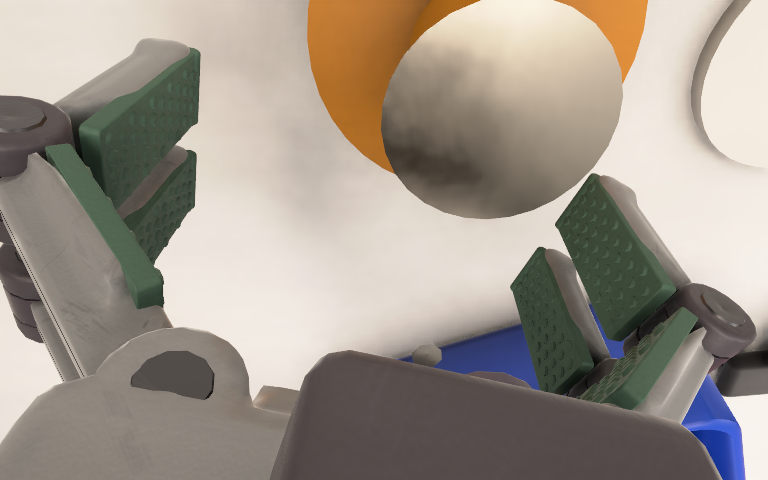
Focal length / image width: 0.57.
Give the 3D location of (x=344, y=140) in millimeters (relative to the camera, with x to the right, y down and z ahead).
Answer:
(-17, -44, 197)

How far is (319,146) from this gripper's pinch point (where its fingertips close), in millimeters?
75

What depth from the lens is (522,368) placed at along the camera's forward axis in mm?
244

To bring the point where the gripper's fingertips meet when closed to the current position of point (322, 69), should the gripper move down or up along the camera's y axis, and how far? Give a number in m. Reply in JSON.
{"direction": "up", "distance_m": 0.032}

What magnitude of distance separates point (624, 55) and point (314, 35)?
0.266ft

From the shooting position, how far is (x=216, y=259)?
246 mm

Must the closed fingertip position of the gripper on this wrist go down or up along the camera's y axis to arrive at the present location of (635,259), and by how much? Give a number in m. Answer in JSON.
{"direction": "down", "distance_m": 0.020}

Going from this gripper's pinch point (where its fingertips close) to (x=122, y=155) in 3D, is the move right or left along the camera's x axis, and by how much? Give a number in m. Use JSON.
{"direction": "left", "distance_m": 0.050}

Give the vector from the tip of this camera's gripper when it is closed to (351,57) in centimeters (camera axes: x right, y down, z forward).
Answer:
(-0.8, -3.4, -1.6)

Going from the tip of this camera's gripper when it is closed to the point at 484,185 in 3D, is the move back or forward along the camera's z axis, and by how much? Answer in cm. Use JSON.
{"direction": "back", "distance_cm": 4.5}

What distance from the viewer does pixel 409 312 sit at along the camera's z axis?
26.8 cm

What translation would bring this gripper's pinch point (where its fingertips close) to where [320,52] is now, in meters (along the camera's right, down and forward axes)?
(-0.017, -0.035, -0.017)

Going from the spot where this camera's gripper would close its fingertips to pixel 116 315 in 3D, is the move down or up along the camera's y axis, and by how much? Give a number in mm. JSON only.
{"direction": "down", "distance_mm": 25}

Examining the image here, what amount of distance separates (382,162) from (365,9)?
44mm

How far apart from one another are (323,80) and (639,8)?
82 mm

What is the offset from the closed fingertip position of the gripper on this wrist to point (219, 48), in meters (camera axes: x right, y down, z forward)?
(-0.064, -0.060, 0.038)

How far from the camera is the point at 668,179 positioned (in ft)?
0.67

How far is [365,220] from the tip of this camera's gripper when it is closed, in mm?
90

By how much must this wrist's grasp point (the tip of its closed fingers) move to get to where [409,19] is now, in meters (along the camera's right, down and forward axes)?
(0.007, -0.041, -0.023)

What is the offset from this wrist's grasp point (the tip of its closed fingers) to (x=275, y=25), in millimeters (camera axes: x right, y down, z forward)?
(-41, -66, 32)
